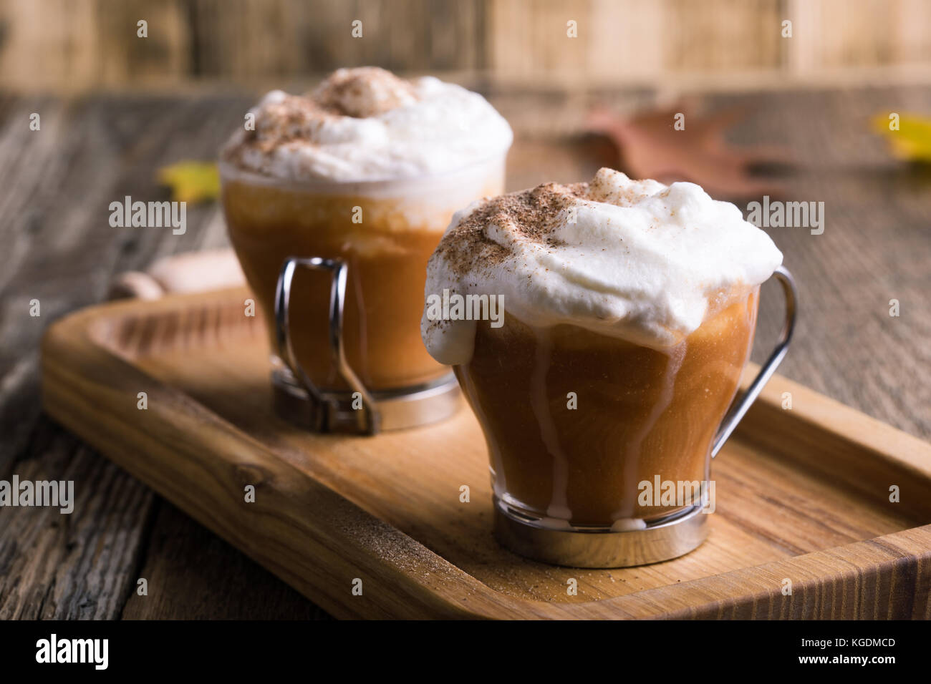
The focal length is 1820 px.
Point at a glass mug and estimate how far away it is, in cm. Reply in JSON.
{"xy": [611, 431], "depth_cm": 47.4}
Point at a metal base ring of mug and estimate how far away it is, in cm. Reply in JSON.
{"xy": [601, 539], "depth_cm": 48.6}
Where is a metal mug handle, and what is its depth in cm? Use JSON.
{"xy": [765, 368], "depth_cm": 51.5}
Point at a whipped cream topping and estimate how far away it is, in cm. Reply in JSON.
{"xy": [596, 260], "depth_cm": 45.4}
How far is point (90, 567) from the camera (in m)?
0.523
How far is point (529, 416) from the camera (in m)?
0.477
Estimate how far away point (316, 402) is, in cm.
58.9
